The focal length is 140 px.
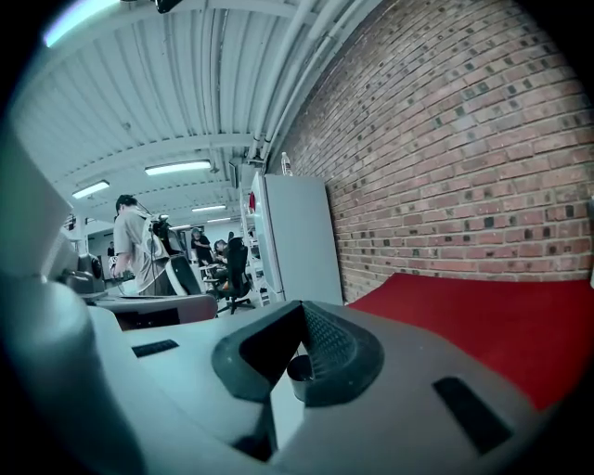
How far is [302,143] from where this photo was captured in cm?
145.8

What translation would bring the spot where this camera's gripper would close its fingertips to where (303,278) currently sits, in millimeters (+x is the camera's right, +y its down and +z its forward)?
(29, 269, 884)

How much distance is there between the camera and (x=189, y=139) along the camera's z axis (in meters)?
1.68

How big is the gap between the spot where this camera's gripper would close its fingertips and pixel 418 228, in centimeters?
76.6

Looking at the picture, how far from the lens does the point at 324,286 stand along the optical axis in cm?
106.0

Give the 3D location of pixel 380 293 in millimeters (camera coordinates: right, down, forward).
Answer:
(352, 257, 534)

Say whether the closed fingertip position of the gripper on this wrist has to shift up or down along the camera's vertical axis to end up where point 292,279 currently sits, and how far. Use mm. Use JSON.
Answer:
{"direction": "down", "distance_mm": 266}

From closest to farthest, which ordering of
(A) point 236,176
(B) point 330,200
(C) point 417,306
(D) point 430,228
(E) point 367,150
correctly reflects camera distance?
(C) point 417,306 → (D) point 430,228 → (E) point 367,150 → (B) point 330,200 → (A) point 236,176

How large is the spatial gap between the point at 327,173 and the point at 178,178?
381.7 cm

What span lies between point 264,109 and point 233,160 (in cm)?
159.8

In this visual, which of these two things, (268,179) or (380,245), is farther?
(268,179)

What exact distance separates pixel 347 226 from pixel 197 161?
2.58 meters

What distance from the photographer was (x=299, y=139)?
4.914 feet

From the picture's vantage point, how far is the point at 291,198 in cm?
99.2

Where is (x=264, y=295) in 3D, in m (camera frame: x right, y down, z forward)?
(-0.570, 0.994, 2.138)

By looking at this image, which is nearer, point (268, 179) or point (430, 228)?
point (430, 228)

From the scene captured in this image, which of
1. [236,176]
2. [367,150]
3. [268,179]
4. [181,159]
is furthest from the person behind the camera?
[236,176]

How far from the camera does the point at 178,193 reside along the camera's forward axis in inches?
131.14

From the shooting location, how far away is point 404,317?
34.2cm

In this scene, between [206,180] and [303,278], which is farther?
[206,180]

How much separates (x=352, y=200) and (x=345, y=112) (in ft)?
2.21

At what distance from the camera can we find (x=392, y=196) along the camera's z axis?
68.5 cm

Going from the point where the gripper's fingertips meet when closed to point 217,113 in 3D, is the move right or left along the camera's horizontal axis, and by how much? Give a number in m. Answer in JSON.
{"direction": "left", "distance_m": 1.179}

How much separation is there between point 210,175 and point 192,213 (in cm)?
155.9

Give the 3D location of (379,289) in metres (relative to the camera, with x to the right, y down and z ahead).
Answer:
(0.362, 0.254, 0.569)

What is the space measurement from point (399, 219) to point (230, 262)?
1.87 m

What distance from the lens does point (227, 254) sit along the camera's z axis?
5.695 ft
